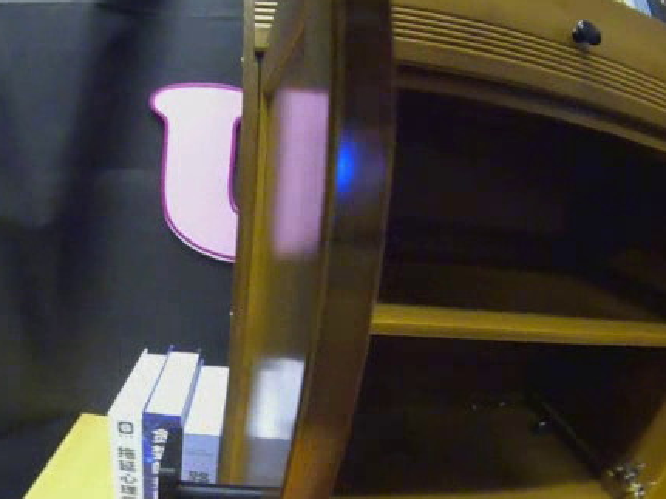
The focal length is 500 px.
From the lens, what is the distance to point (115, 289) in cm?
66.7

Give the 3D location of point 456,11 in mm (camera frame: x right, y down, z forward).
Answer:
(111, -209, 341)

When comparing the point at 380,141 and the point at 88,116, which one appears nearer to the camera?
the point at 380,141

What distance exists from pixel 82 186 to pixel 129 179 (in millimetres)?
67

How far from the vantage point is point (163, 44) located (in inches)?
24.26

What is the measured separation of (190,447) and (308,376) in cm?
32.2

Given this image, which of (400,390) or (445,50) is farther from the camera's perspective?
(400,390)

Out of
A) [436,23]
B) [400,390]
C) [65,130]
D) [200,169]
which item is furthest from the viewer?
[400,390]

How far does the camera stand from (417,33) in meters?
0.34

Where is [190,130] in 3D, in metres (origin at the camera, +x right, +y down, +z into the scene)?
(-0.181, -0.185, 0.629)

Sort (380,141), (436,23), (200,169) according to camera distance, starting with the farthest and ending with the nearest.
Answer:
(200,169), (436,23), (380,141)

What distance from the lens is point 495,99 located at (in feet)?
1.19

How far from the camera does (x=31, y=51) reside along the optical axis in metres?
0.51

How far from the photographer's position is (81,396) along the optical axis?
68.7cm

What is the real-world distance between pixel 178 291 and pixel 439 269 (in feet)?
1.21

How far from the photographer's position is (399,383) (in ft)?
2.61

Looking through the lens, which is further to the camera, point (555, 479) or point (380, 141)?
point (555, 479)

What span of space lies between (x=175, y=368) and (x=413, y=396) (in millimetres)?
460

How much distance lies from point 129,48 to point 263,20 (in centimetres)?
37.4

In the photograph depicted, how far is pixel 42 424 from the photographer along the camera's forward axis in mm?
617

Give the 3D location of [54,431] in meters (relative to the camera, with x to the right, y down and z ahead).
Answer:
(-0.428, 0.328, 0.638)

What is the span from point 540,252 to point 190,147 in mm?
545

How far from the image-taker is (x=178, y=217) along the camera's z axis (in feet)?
2.16
